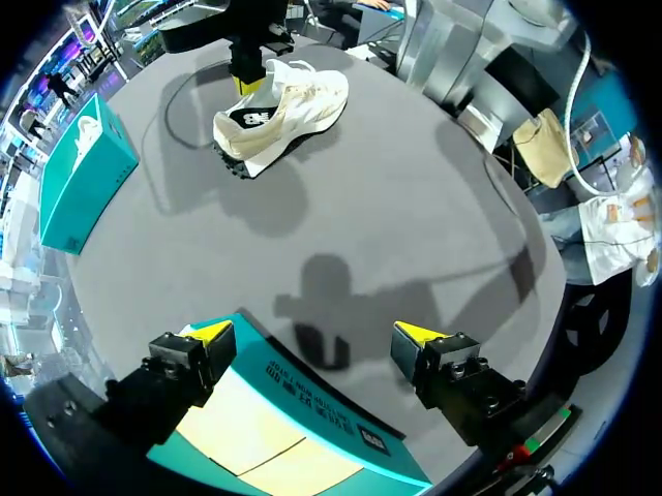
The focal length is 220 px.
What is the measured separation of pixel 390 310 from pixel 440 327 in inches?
3.80

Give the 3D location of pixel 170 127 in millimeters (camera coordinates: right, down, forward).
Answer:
(-358, -278, 356)

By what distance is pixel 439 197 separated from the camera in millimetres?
348

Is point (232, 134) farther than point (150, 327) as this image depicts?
No

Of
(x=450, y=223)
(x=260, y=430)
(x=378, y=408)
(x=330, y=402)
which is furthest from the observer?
(x=450, y=223)

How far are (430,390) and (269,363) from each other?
211 millimetres

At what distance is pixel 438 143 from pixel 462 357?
447mm

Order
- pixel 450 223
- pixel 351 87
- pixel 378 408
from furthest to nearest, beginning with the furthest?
pixel 351 87 > pixel 450 223 > pixel 378 408

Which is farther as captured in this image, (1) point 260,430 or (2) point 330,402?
(2) point 330,402

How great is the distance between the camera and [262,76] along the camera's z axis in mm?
187

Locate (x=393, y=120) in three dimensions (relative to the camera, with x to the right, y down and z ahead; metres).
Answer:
(0.142, -0.261, 0.379)

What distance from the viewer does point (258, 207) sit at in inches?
12.90

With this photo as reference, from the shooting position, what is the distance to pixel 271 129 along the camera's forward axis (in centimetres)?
27.2

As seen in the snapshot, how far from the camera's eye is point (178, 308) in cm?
28.8

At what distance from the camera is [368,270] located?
31.7 centimetres

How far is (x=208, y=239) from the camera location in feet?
1.03

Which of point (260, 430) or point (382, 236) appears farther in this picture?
point (382, 236)

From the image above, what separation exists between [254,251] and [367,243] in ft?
0.55

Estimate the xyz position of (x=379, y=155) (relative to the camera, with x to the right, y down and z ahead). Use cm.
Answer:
(9.7, -16.4, 35.8)

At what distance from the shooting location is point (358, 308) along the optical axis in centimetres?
30.5

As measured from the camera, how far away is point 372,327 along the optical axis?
301 mm

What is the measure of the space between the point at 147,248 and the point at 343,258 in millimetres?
350

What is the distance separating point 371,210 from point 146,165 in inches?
18.82
